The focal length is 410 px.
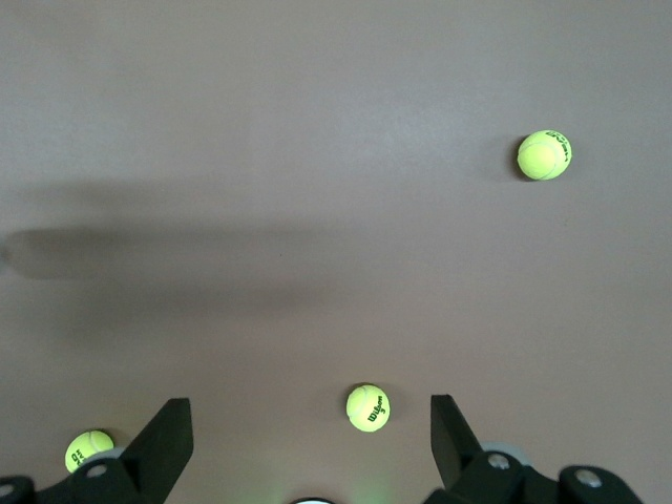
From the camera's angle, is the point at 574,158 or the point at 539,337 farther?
the point at 539,337

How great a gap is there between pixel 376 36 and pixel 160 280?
47.9 cm

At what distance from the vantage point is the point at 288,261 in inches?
24.38

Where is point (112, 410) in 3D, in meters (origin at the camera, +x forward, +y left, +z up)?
(0.680, 0.381, -0.264)

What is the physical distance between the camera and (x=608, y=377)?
0.647 metres

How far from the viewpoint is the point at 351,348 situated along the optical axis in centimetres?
64.7

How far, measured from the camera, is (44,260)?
627 millimetres

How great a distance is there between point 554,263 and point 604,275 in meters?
0.080

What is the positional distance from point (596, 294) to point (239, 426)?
611 millimetres

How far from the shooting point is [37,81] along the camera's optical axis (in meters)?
0.572

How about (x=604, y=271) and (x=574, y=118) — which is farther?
(x=604, y=271)

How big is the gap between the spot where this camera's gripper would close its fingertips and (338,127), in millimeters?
476

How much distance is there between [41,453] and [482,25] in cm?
97.8

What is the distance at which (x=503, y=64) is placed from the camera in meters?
0.553

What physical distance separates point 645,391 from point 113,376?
0.867 metres

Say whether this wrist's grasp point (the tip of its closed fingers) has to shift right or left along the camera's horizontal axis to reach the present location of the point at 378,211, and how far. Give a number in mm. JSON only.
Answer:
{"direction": "right", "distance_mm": 70}

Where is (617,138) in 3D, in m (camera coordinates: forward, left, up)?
(0.570, -0.396, 0.164)

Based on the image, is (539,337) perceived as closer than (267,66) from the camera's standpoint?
No

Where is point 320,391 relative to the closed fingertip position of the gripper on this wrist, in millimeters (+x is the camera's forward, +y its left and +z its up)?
(500, 18, -165)

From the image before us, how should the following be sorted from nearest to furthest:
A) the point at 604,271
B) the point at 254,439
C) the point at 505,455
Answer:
the point at 505,455, the point at 604,271, the point at 254,439

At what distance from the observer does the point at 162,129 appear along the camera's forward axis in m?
0.582

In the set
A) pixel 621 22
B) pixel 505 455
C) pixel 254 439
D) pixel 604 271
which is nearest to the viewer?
pixel 505 455

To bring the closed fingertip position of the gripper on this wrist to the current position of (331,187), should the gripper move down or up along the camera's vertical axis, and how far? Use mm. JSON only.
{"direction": "up", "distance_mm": 156}

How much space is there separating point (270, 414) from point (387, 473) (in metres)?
0.228

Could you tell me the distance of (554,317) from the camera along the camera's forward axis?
2.059 feet

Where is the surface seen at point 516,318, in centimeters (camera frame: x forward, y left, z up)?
(63.0, -27.6, -10.1)

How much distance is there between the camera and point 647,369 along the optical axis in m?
0.642
